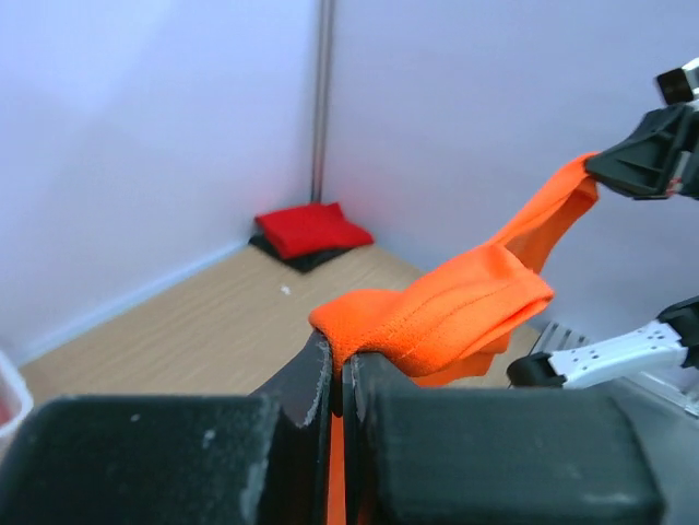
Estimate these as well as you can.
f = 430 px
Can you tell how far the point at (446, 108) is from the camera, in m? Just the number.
0.930
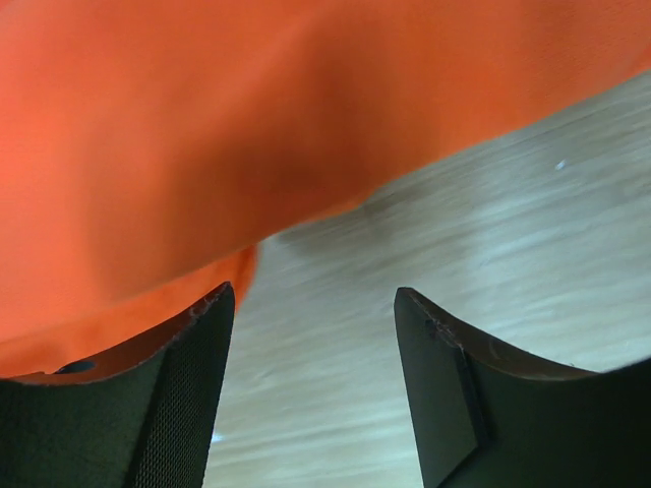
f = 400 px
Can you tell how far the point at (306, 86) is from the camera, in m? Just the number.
0.138
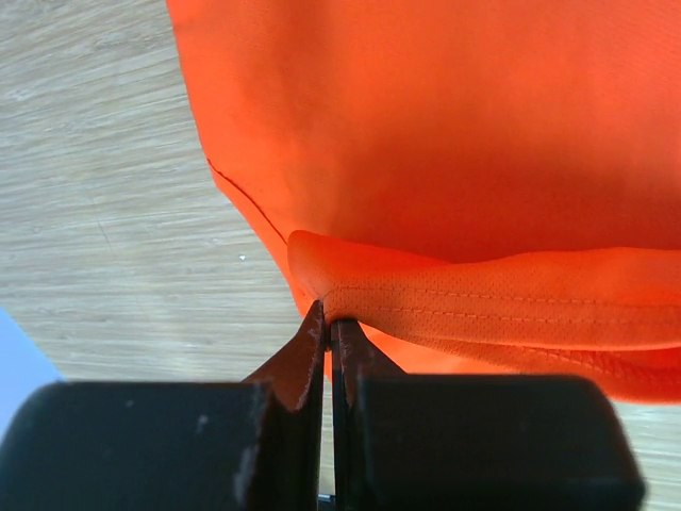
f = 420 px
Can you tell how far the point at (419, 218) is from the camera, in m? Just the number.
0.200
